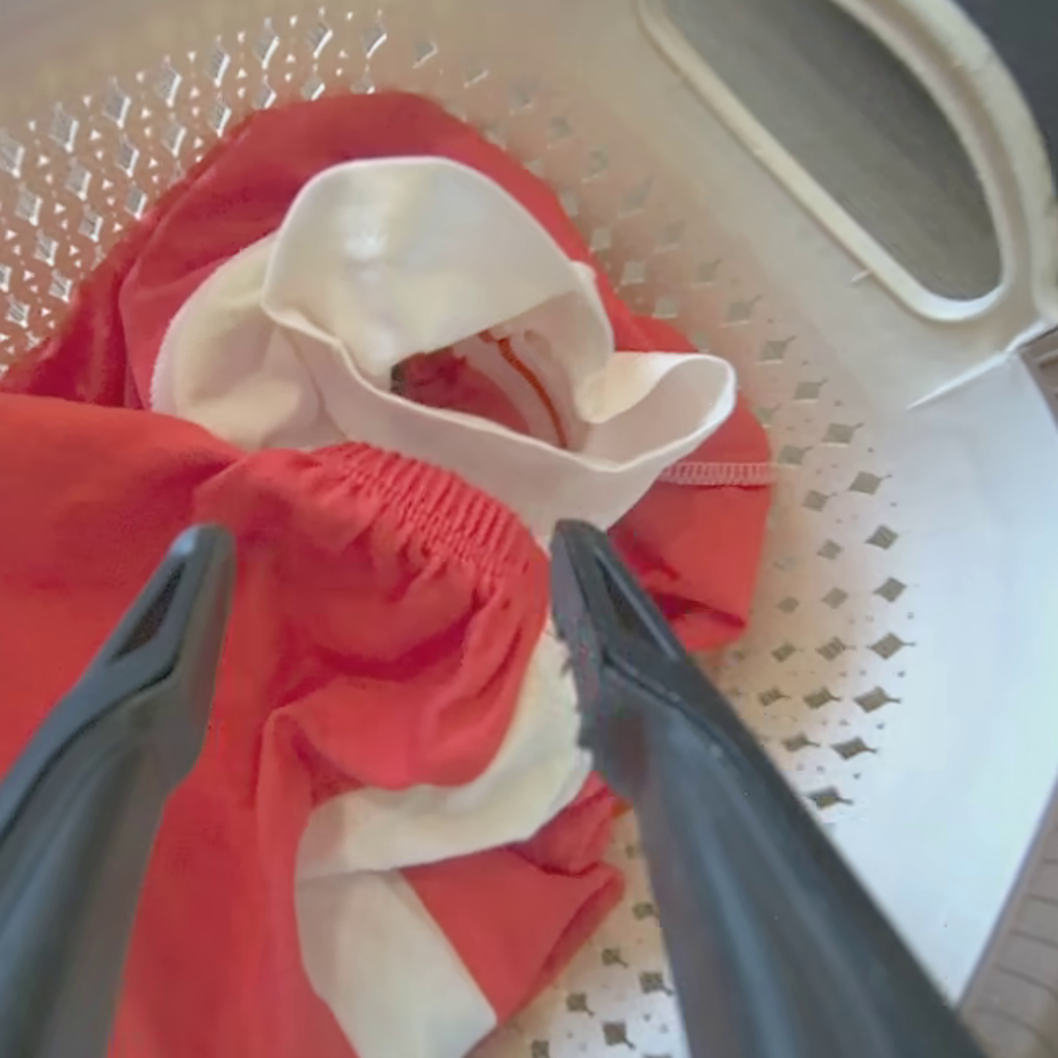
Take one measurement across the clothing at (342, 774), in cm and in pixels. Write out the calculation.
Physical size ≈ 18.2 cm
Endpoints: (15, 369), (527, 1003)
Size in pixels = √((527 − 15)² + (1003 − 369)²) = 815 px
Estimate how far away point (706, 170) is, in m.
0.174
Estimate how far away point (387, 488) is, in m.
0.134
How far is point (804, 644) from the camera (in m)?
0.192
